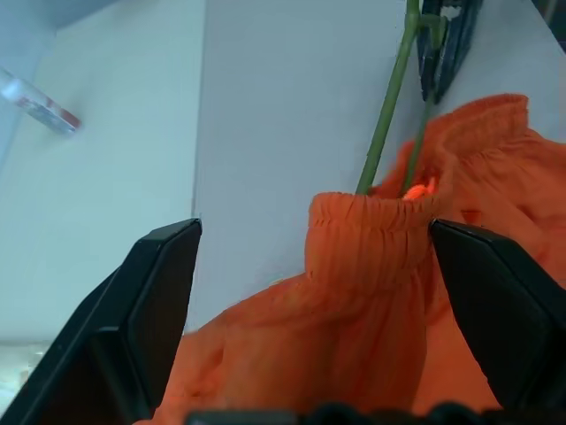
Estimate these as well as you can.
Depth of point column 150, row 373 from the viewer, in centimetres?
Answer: Estimated at 6.7 centimeters.
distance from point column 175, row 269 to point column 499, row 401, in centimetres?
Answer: The distance is about 7.5 centimeters.
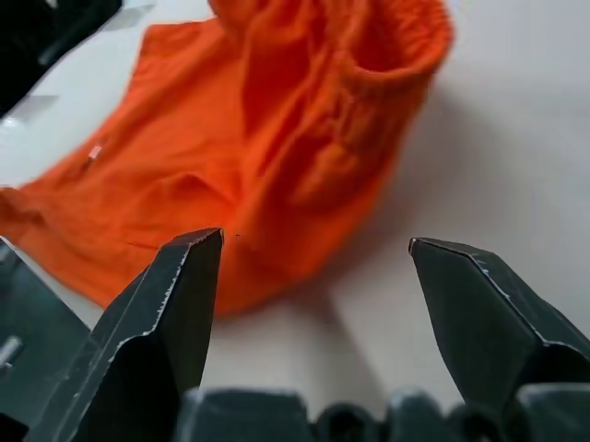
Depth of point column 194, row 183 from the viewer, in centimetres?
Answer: Estimated at 20.6 centimeters.
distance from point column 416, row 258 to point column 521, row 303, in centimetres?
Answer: The distance is about 4.0 centimeters.
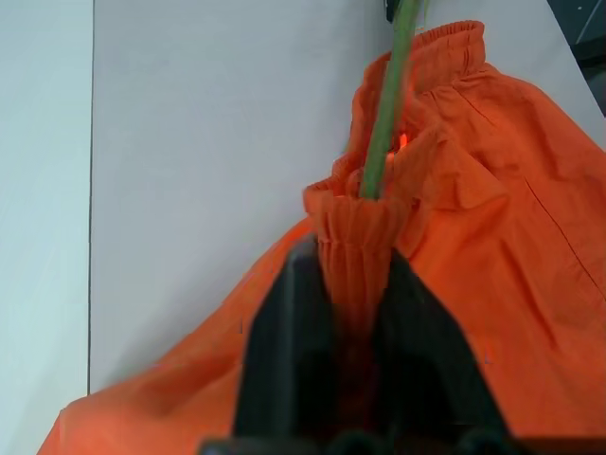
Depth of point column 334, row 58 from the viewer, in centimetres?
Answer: Estimated at 29.9 centimeters.
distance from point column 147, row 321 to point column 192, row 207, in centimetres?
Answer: The distance is about 8.8 centimeters.
